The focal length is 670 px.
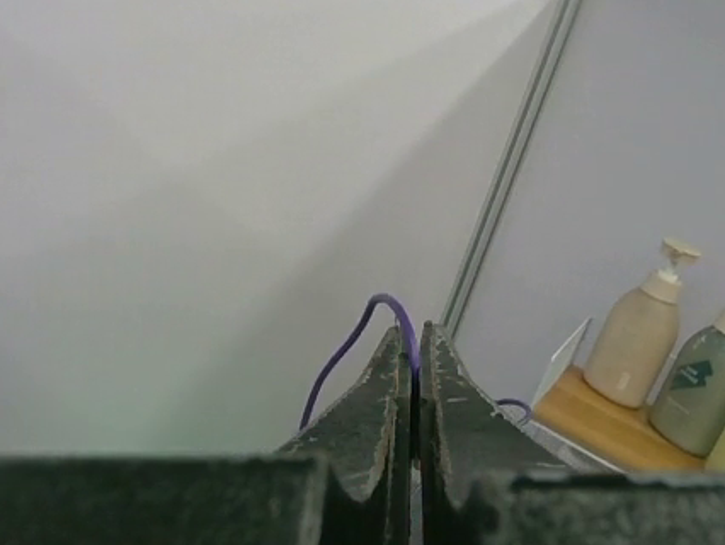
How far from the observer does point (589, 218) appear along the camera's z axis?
98.8cm

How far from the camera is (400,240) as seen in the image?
41.79 inches

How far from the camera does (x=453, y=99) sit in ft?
3.250

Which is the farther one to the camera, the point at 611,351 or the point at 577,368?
the point at 577,368

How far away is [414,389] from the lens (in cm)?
11.2

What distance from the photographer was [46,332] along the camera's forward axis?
0.789 m

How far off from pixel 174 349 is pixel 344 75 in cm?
42.1

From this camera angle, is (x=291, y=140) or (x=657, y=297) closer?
(x=657, y=297)

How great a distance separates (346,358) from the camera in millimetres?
1108

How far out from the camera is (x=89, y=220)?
2.480 ft

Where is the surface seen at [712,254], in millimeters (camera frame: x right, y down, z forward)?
(456, -23, 830)

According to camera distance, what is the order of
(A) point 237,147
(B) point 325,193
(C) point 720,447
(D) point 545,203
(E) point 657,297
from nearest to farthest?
(C) point 720,447 → (E) point 657,297 → (A) point 237,147 → (B) point 325,193 → (D) point 545,203

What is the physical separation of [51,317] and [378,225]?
45.7cm

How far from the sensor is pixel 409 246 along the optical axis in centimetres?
107.6

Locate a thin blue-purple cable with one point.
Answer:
[353, 338]

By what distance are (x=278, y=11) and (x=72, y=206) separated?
315 mm

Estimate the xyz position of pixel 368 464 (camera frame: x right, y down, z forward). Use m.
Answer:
(0.001, 0.022, 0.077)

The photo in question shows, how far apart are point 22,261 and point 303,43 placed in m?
0.396
